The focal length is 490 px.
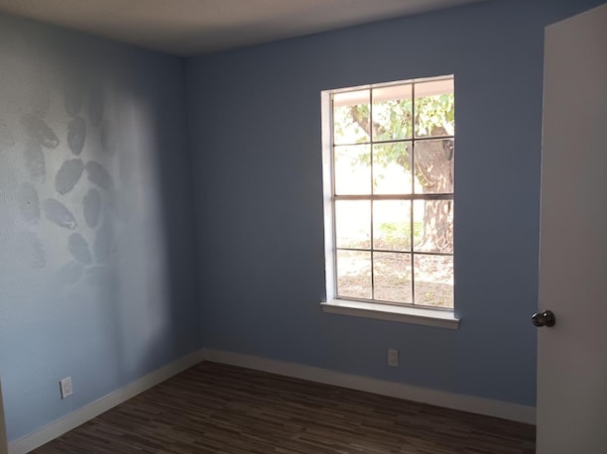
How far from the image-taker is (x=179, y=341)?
381 cm

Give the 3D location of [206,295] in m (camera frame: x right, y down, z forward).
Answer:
(-0.79, 0.56, 3.95)

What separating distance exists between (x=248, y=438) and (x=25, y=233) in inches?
67.5

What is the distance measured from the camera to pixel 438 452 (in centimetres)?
260

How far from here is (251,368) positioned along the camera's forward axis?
3.80 m

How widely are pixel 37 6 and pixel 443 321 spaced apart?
2877 mm

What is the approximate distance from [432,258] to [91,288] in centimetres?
219

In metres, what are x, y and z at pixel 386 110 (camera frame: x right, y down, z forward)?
(0.54, -0.77, 3.20)

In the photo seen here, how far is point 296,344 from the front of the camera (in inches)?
142

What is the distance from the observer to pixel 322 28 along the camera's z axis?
313cm

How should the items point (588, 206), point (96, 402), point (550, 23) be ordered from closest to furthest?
point (588, 206) → point (550, 23) → point (96, 402)

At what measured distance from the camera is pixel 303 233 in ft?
11.3

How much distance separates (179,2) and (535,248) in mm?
2351

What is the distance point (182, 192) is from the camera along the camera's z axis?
3.81 metres

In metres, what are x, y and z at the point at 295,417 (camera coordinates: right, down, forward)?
(-0.05, 1.19, 3.01)

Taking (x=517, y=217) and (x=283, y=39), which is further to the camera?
(x=283, y=39)

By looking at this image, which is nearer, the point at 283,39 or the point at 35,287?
the point at 35,287

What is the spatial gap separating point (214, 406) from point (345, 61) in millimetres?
2423

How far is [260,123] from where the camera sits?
354cm

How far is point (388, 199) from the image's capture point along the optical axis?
3228 millimetres

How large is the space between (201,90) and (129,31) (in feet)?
2.66

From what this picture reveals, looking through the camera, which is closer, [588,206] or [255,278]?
[588,206]

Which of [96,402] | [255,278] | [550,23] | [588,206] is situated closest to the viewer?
[588,206]
